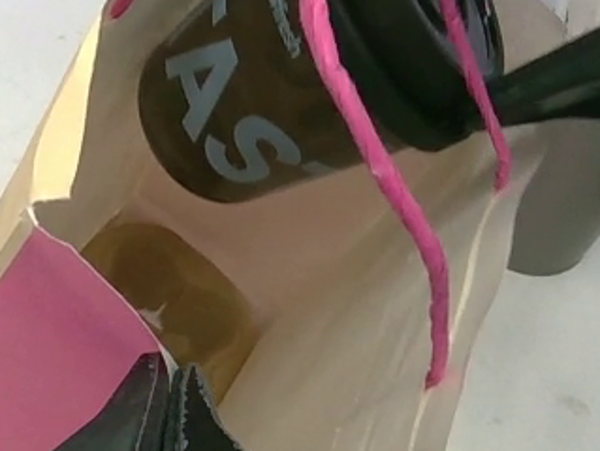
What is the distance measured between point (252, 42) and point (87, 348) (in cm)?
11.0

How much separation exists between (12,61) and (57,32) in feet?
0.17

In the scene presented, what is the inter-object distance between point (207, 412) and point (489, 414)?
391 mm

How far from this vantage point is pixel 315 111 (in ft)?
0.72

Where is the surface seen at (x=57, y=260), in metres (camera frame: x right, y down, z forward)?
(-0.047, 0.007, 0.138)

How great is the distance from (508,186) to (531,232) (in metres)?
0.29

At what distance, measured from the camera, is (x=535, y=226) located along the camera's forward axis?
1.707ft

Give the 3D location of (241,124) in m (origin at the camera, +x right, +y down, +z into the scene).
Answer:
(-0.019, -0.031, 0.234)

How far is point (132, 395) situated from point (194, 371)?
18 millimetres

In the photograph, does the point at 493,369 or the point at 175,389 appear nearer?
the point at 175,389

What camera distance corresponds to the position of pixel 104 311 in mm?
139

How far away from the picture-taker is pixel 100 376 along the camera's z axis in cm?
14.7

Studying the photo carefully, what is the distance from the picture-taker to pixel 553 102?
20.5 cm

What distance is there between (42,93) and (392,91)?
1.395ft

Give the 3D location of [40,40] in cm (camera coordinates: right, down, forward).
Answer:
(-21.4, -15.3, 60.2)

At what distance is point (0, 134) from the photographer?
1.724 feet

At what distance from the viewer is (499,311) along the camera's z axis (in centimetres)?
52.4

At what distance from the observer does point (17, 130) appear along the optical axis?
0.53m

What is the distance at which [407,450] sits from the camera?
201 mm

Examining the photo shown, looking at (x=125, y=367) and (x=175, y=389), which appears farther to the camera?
(x=125, y=367)

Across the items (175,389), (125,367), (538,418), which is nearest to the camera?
(175,389)

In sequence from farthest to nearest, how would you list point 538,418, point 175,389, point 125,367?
point 538,418, point 125,367, point 175,389
